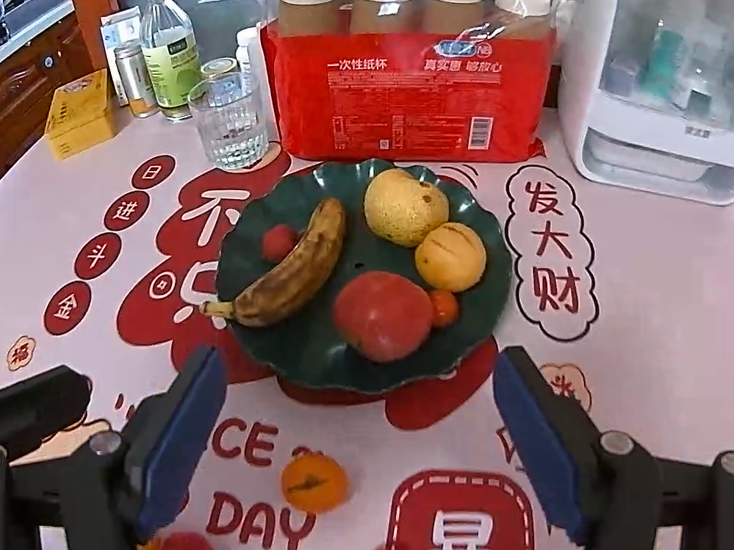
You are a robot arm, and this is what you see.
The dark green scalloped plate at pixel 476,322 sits 12 in from the camera.
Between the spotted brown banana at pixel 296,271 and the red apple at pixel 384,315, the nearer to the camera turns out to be the red apple.
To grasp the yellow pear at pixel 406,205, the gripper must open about 3 in.
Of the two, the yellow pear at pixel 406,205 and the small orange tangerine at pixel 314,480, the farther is the yellow pear.
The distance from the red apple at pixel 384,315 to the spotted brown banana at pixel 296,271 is 3 in.
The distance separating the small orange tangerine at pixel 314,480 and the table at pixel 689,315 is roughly 14 in.
